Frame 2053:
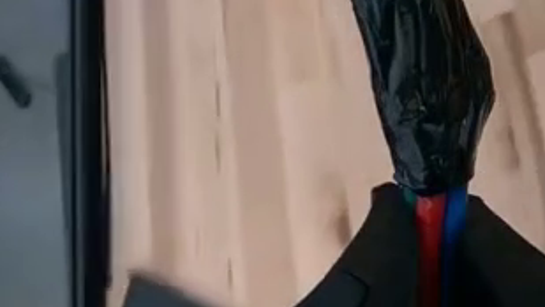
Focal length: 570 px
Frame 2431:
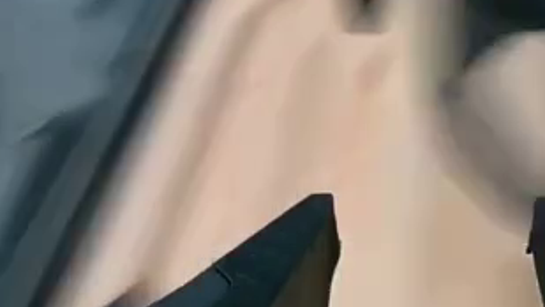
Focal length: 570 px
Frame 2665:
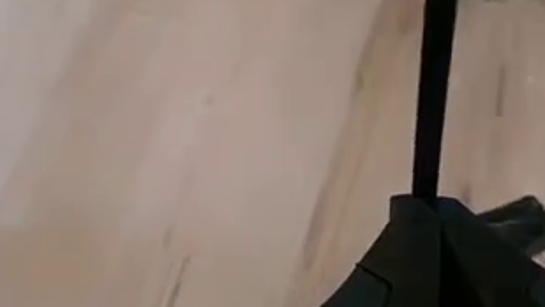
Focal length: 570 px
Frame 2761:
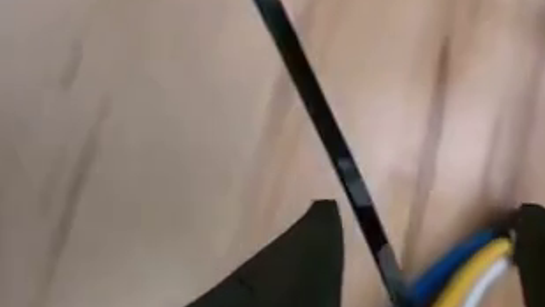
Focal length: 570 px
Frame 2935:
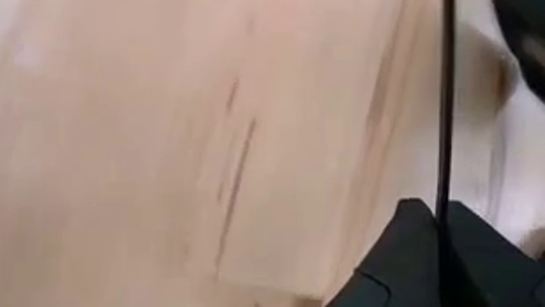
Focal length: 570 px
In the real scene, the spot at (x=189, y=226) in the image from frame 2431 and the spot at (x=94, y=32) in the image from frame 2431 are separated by 1929 mm, point to point.
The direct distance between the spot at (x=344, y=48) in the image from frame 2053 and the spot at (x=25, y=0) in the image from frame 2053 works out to 2189 mm.
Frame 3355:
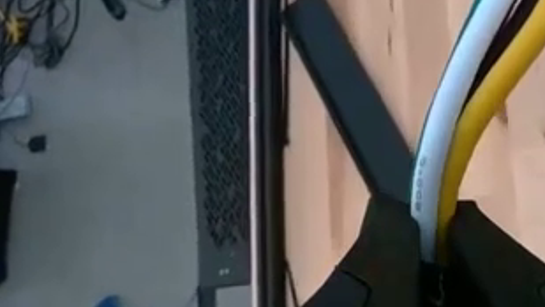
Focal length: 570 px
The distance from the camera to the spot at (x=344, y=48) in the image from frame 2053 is 396 mm.
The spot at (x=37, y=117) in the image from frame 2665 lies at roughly 182 mm from the camera.
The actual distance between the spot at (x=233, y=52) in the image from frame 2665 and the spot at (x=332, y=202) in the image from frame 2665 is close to 63 mm.
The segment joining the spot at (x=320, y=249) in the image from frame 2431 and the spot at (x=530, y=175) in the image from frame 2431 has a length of 347 mm.
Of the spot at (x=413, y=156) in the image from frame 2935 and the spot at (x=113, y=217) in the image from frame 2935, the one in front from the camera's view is the spot at (x=113, y=217) in the image from frame 2935.
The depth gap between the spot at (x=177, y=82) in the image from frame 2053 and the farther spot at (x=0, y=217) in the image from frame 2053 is 1672 mm.
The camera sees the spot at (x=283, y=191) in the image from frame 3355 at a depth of 574 mm.
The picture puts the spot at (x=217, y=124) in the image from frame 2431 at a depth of 524 mm.
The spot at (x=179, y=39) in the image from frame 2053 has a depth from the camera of 494 mm.
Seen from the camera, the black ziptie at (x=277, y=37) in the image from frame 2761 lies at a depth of 126 mm.
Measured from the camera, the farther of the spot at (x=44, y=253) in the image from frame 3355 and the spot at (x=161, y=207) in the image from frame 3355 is the spot at (x=44, y=253) in the image from frame 3355.
